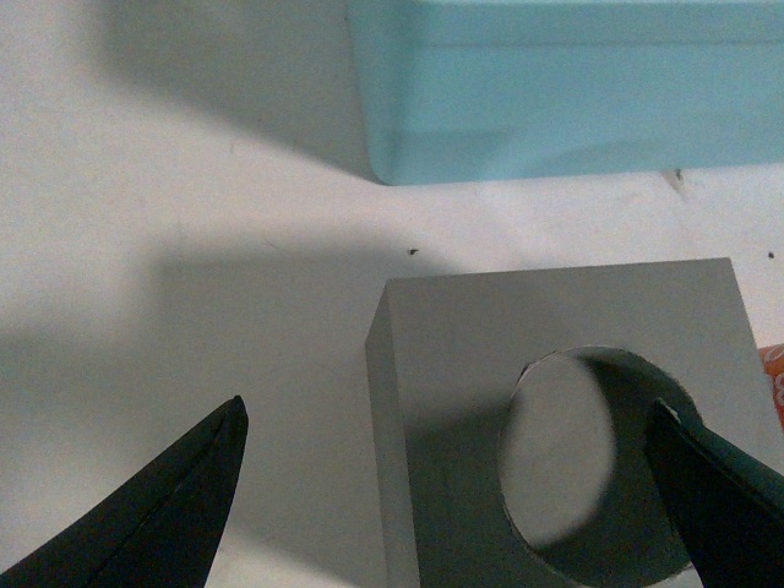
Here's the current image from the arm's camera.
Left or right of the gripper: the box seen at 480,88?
For the box seen at 480,88, it's right.
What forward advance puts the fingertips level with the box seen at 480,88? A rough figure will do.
Approximately 7 cm.
